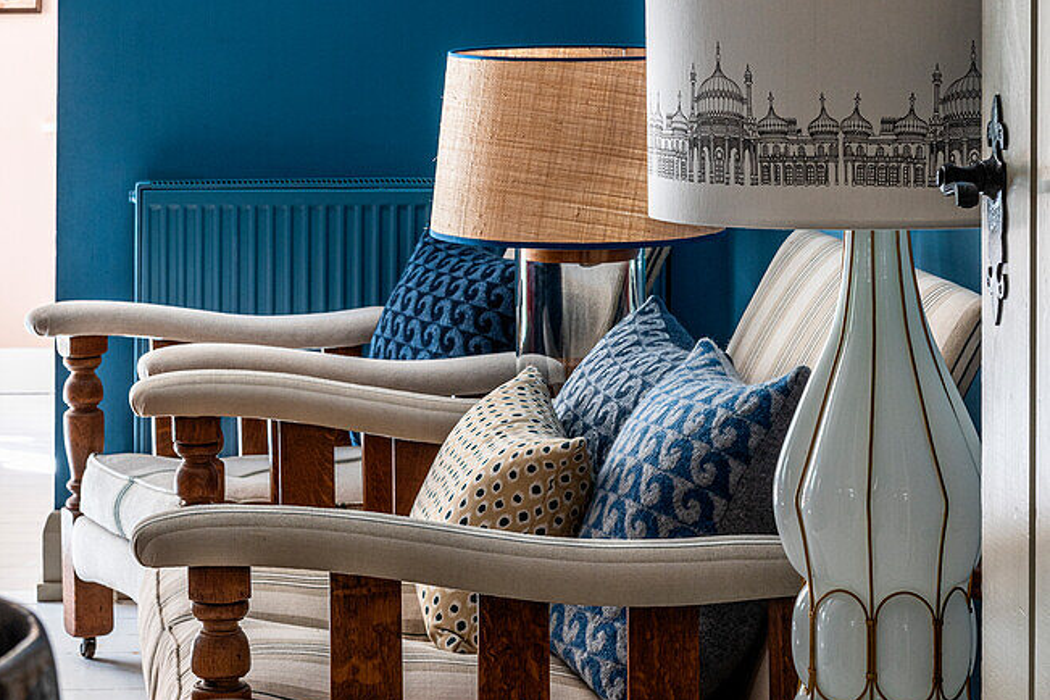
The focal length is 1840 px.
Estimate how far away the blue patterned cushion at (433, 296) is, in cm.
310.2
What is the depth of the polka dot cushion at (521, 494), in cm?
208.2
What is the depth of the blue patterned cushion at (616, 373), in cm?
230.5
